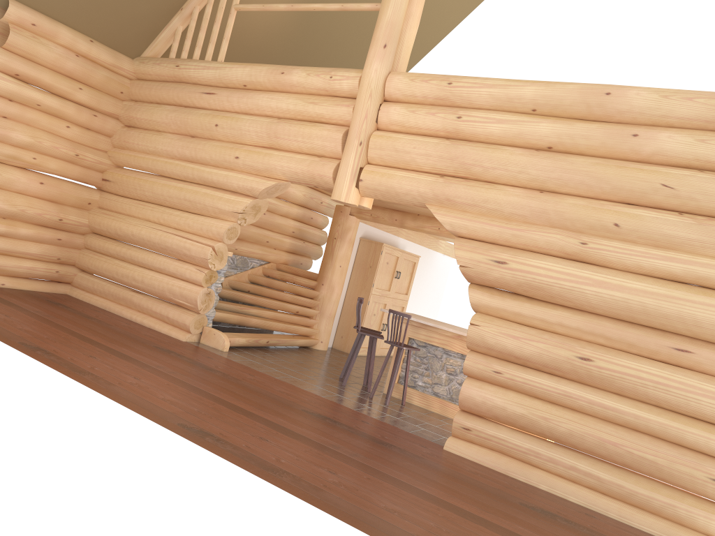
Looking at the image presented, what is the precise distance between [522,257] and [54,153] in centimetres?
788

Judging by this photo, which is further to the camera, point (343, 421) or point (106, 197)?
point (106, 197)

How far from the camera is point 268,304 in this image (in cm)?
1189

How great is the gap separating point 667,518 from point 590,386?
1.41 m

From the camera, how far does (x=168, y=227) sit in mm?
10247

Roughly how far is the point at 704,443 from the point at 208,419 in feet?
15.7

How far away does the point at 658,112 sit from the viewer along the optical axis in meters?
6.62

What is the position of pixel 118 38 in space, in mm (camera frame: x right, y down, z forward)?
(-4139, -3970, 10718)

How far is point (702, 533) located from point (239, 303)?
8.81 meters

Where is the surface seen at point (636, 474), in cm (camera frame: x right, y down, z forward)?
(284, 211, 630)

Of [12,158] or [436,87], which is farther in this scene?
[12,158]

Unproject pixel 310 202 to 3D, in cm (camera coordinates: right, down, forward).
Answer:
(-101, -140, 1330)

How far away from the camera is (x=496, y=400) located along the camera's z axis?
699 centimetres

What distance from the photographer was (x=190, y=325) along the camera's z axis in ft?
31.4

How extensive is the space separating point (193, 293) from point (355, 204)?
301 cm

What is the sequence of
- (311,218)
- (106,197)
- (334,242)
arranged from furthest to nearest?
(311,218) → (334,242) → (106,197)

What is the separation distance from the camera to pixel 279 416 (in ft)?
22.1

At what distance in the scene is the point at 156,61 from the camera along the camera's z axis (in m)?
10.9

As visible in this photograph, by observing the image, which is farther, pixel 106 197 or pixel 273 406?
pixel 106 197

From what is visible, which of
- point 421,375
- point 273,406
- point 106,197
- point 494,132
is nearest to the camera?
point 273,406

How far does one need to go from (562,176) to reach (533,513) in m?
3.61

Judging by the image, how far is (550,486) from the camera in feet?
21.4

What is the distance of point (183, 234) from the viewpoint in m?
9.94
